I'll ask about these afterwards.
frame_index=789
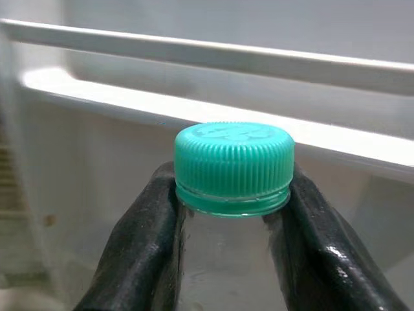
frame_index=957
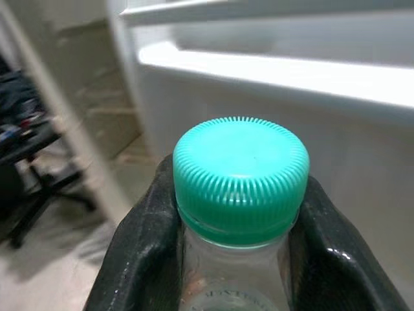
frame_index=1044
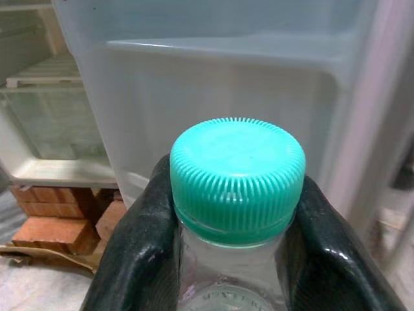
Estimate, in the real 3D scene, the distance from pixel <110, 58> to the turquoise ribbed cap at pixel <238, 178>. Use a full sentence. The turquoise ribbed cap at pixel <238, 178> lies at a distance from pixel <110, 58> of about 0.344 m.
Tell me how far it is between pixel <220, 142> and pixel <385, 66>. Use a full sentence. The vector from pixel <220, 142> to pixel <385, 66> has a length of 0.195 m.
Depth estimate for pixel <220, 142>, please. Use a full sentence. Looking through the camera, pixel <220, 142> is about 0.068 m away.
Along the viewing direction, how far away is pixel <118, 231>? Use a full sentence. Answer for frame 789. The distance from the camera to pixel <118, 231> comes out to 0.063 m.
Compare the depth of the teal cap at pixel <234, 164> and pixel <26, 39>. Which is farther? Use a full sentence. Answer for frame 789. Of the teal cap at pixel <234, 164> and pixel <26, 39>, the one farther from the camera is pixel <26, 39>.
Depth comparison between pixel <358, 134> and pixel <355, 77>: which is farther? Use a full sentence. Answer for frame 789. Between pixel <358, 134> and pixel <355, 77>, the more distant from the lens is pixel <358, 134>.
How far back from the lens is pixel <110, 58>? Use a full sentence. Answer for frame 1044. The distance between the lens and pixel <110, 58> is 0.347 m.
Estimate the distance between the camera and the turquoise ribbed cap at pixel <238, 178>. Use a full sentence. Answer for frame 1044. As far as I can tell, the turquoise ribbed cap at pixel <238, 178> is 0.058 m from the camera.
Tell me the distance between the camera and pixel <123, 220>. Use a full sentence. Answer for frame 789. Relative to the camera, pixel <123, 220> sits at a depth of 0.066 m.
